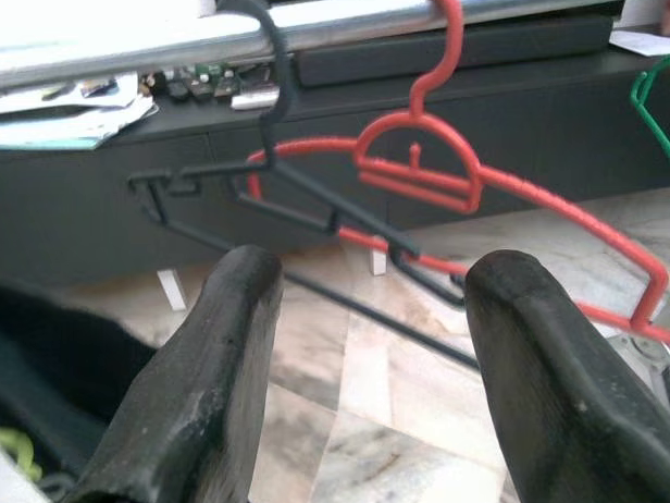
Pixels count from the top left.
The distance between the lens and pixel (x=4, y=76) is 16.8 cm.
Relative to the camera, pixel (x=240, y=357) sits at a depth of 6.6 cm.
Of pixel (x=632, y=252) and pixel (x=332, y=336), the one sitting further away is pixel (x=332, y=336).
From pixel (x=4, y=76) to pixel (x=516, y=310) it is 20.0 cm.
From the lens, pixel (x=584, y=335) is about 6.8 cm away.
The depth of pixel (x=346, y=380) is 98.1 cm.
